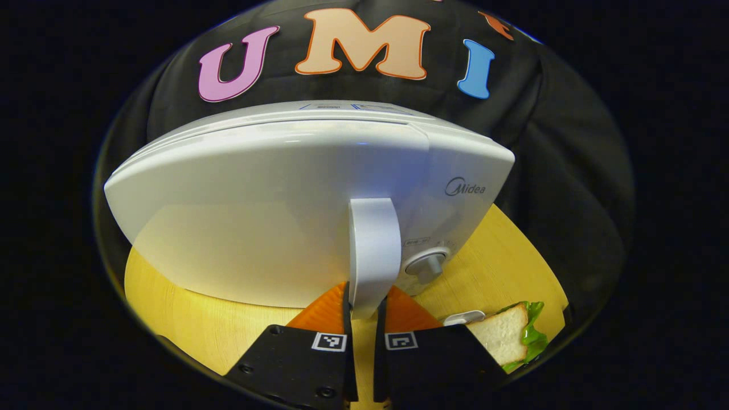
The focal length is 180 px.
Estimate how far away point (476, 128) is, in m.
0.480
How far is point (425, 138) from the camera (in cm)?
7.1
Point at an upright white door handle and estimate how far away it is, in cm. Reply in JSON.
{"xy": [373, 251], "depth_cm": 6.9}
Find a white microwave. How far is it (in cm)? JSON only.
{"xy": [274, 193], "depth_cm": 7.6}
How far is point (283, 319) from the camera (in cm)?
17.8
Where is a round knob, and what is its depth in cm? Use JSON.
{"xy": [426, 264], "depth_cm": 12.6}
